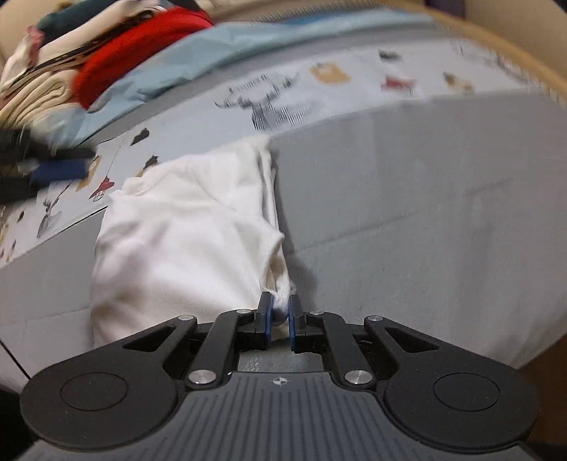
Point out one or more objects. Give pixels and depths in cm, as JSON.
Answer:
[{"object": "grey bed cover", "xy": [407, 199], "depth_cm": 25.5}, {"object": "red garment", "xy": [138, 46], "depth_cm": 60.0}, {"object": "white garment", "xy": [184, 227], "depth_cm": 20.4}]

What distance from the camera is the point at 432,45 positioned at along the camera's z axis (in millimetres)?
480

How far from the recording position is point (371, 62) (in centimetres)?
45.7

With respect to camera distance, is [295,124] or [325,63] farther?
[325,63]

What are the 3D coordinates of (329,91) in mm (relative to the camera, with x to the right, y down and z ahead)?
(84, -261, 416)

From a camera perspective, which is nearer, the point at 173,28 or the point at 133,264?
the point at 133,264

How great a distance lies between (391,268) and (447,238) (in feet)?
0.220

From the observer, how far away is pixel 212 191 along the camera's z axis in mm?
236

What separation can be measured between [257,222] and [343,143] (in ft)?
0.655

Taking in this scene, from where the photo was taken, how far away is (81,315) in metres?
0.283

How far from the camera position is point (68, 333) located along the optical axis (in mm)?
271

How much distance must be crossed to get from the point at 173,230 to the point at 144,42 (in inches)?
32.44

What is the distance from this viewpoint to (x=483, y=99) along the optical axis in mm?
319

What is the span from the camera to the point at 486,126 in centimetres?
28.4

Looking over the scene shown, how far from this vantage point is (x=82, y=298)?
0.980ft

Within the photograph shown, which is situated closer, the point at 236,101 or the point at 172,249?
the point at 172,249

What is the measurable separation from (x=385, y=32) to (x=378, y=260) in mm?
761

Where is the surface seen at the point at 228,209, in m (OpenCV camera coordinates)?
(-0.043, -0.023, 0.210)
